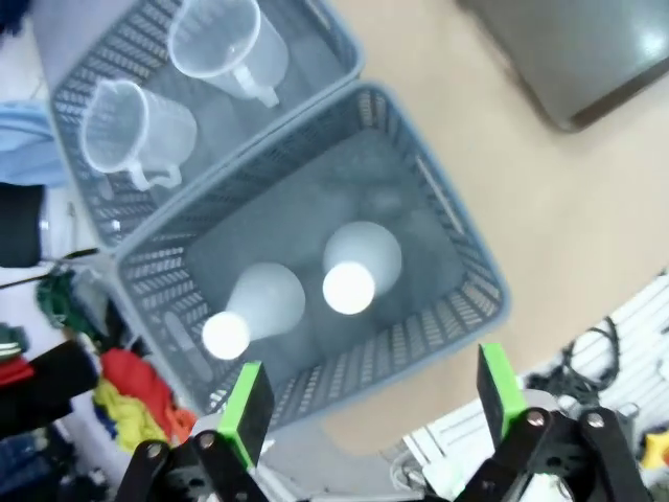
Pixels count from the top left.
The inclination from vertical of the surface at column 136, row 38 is 3 degrees.
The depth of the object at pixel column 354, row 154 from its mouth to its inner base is 5 inches.
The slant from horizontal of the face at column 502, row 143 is 0 degrees.
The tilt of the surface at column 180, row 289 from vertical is 4 degrees.
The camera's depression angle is 78 degrees.
